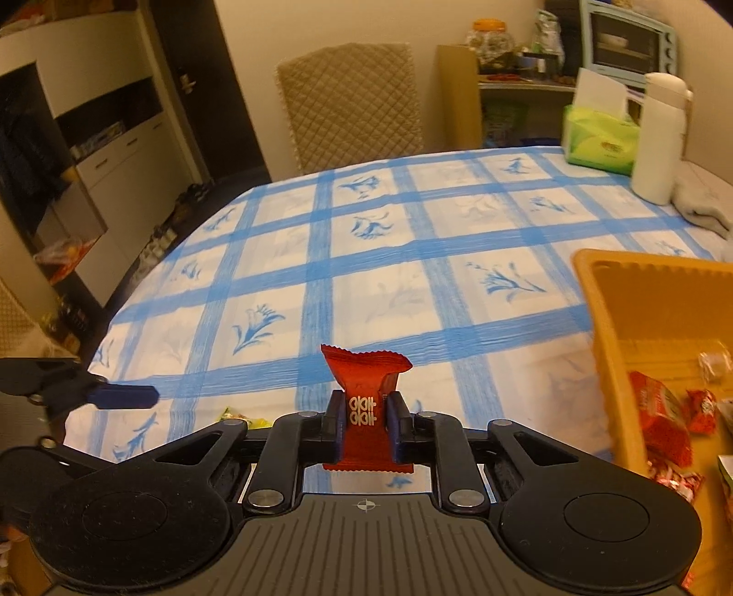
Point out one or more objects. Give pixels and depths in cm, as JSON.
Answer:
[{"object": "red wrapper", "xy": [367, 404], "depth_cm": 13.6}]

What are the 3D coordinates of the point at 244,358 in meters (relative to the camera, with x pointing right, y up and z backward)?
(-0.102, -0.035, -0.275)

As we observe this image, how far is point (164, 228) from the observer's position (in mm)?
2190

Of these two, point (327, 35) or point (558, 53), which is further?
point (327, 35)

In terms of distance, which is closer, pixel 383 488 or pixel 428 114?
pixel 383 488

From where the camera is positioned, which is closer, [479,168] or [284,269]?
[284,269]

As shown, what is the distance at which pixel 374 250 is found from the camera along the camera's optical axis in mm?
343

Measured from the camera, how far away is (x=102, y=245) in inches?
63.93

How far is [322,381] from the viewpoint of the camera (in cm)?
24.5

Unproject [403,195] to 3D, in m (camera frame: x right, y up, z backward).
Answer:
(0.049, 0.154, -0.415)

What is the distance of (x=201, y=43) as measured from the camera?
6.189 ft

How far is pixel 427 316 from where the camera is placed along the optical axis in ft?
0.884

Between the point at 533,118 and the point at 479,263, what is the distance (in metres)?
1.215

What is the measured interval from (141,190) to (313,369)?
2519 millimetres

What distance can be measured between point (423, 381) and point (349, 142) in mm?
996

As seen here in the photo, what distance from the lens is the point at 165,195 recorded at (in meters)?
2.260

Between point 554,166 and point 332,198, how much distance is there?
335mm

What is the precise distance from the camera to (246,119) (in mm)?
2405
